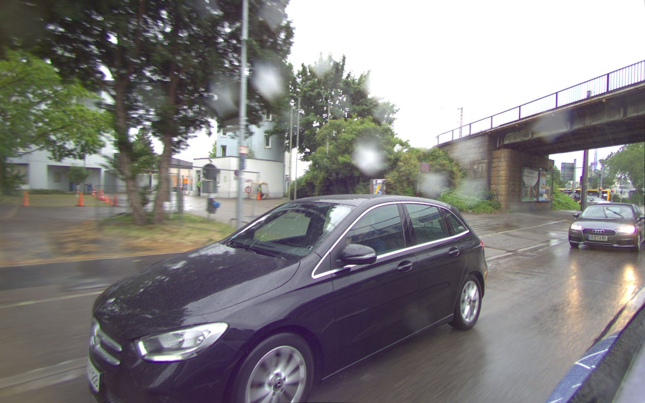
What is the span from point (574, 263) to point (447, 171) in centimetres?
1277

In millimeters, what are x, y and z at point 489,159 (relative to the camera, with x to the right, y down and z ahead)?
(13653, -2946, 26549)

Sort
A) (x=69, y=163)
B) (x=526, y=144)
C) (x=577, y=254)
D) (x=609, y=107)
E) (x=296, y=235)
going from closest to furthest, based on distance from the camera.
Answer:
(x=296, y=235)
(x=577, y=254)
(x=609, y=107)
(x=526, y=144)
(x=69, y=163)

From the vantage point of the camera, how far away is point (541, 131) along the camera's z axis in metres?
22.4

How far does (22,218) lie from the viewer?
11.4m

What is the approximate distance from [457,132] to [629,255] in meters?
24.5

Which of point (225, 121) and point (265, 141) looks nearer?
point (225, 121)

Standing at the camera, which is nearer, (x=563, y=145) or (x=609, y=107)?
(x=609, y=107)

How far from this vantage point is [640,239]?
950 cm

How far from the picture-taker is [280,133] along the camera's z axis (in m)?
36.3

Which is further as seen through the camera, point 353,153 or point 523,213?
point 523,213

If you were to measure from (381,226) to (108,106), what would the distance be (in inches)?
366

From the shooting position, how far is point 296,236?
161 inches

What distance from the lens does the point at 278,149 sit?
36.1 m

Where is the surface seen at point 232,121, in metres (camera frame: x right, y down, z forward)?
(-2.42, -2.07, 9.43)

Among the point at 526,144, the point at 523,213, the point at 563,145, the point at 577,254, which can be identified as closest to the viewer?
the point at 577,254

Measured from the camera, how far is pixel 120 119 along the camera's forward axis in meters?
9.35

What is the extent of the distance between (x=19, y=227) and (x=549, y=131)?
88.6 feet

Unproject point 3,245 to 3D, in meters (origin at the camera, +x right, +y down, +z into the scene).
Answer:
(-6.48, 0.95, 6.87)

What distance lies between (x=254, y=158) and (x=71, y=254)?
84.3ft

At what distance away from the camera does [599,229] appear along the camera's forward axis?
32.7ft

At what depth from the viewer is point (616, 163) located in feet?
256

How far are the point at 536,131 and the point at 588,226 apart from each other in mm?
15193
